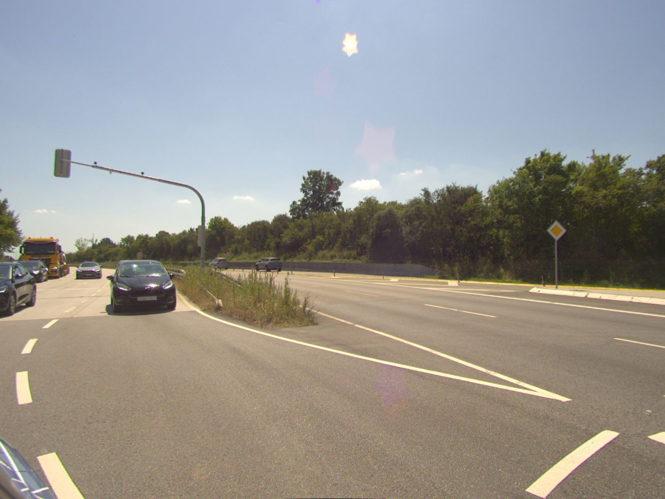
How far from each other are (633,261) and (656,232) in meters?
2.37

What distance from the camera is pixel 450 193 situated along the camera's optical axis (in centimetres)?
3692

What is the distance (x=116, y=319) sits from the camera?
10481 mm

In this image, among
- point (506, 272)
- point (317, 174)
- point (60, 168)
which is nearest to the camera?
point (60, 168)

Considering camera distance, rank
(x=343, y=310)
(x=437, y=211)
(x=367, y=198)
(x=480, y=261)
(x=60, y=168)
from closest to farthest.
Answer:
(x=343, y=310) → (x=60, y=168) → (x=480, y=261) → (x=437, y=211) → (x=367, y=198)

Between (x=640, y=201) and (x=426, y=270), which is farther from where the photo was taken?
(x=426, y=270)

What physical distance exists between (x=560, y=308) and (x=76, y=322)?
12557 millimetres

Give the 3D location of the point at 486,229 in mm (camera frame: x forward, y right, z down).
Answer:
(35431, 13189, -1646)

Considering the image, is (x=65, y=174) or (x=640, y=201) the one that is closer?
(x=65, y=174)

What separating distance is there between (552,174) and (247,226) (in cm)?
5394

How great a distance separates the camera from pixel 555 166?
1259 inches

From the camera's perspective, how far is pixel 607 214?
3013cm

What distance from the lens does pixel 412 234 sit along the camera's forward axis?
39.8 m

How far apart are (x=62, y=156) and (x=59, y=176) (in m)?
0.95

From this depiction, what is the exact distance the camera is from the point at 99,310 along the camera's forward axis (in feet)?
41.5

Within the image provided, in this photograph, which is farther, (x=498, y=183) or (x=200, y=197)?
(x=498, y=183)

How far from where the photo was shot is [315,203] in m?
61.8

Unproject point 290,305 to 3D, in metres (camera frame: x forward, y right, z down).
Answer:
(10.77, -1.09, 1.40)

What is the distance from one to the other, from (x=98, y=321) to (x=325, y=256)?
37.6m

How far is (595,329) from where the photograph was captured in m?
8.21

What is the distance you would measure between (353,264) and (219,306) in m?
30.2

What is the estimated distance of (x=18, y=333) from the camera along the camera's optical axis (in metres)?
8.52

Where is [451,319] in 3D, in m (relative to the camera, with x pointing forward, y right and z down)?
(9.84, 2.82, 1.62)
